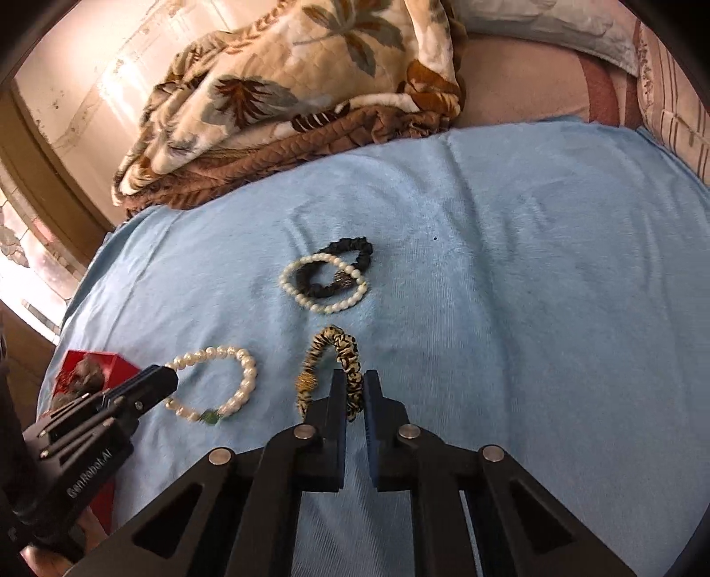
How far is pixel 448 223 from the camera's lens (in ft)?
0.624

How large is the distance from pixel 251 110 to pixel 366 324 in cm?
32.7

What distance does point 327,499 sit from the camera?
0.387 feet

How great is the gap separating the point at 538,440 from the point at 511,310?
3.08 inches

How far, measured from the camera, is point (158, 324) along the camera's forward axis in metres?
0.254

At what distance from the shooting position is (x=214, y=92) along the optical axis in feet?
0.855

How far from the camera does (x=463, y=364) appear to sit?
0.136 meters

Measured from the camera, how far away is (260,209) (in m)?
0.313

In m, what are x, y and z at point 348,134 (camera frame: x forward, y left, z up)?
(0.331, 0.003, 0.244)

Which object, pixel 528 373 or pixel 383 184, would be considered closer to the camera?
pixel 528 373

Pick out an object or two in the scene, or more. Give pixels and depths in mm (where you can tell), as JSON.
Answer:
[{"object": "leopard scrunchie", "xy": [342, 355]}, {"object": "black scrunchie", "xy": [357, 245], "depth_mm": 201}]

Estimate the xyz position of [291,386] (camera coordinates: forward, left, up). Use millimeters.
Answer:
(165, 37, -51)

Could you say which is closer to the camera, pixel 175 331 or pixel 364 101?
pixel 175 331

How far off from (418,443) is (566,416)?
0.100 m

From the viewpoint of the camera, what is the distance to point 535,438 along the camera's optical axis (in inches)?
3.99

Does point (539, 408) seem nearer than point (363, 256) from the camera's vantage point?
Yes

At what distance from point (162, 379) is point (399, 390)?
146 millimetres

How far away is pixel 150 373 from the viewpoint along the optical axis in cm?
13.4
